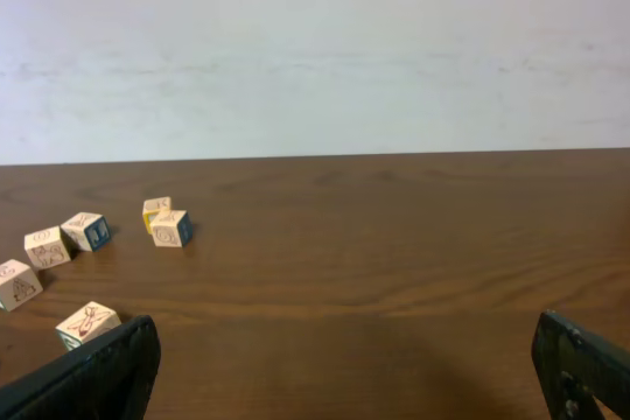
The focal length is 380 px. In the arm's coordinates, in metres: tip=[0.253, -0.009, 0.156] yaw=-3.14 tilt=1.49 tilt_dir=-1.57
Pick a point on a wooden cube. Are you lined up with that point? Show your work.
Wooden cube: at (47, 250)
Spot straight below the gripper: below the picture
Offset right in the picture ≈ -0.292 m
Offset up in the picture ≈ 0.232 m
Picture right, in the arm's axes = (cos(yaw), sin(yaw)) = (cos(-3.14), sin(-3.14)) = (-1.000, -0.002)
Picture up, in the arm's axes = (-sin(yaw), cos(yaw)) = (0.002, -1.000)
Move = offset right × picture right + offset up × picture up = -0.292 × (-1.000, -0.002) + 0.232 × (0.002, -1.000) = (0.292, -0.231) m
Goal = tip + move = (0.253, -0.009) + (0.292, -0.231) = (0.545, -0.240) m
Distance to move = √(0.292² + (-0.231)²) = 0.372 m
Lined up (within 0.02 m)? 0.372 ≥ 0.02, so no
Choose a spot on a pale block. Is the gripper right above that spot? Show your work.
Pale block: at (86, 229)
Spot straight below the gripper: below the picture
Offset right in the picture ≈ -0.266 m
Offset up in the picture ≈ 0.259 m
Picture right, in the arm's axes = (cos(yaw), sin(yaw)) = (cos(-3.14), sin(-3.14)) = (-1.000, -0.002)
Picture up, in the arm's axes = (-sin(yaw), cos(yaw)) = (0.002, -1.000)
Move = offset right × picture right + offset up × picture up = -0.266 × (-1.000, -0.002) + 0.259 × (0.002, -1.000) = (0.267, -0.258) m
Goal = tip + move = (0.253, -0.009) + (0.267, -0.258) = (0.520, -0.267) m
Distance to move = √(0.267² + (-0.258)²) = 0.371 m
Lined up (within 0.02 m)? 0.371 ≥ 0.02, so no
